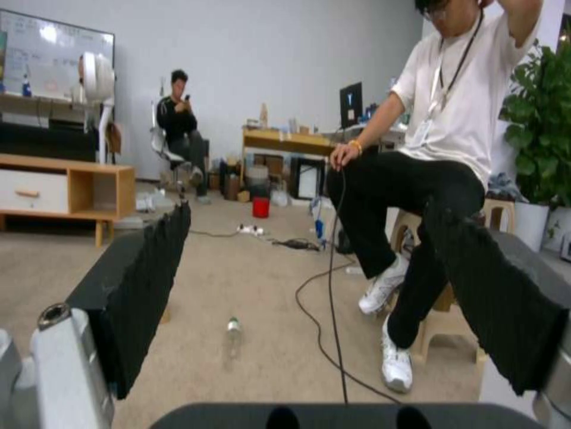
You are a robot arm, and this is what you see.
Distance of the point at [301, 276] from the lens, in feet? 5.8
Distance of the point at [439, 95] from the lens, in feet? 3.7
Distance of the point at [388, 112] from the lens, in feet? 4.2
